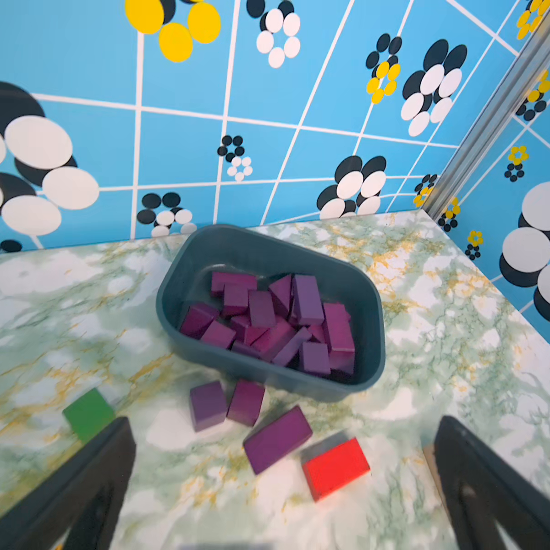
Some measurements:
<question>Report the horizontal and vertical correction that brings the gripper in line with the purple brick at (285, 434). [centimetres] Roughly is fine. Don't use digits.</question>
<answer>one centimetre to the right, nineteen centimetres down</answer>
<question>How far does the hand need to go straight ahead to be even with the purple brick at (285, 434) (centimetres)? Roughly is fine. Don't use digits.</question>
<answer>thirteen centimetres</answer>
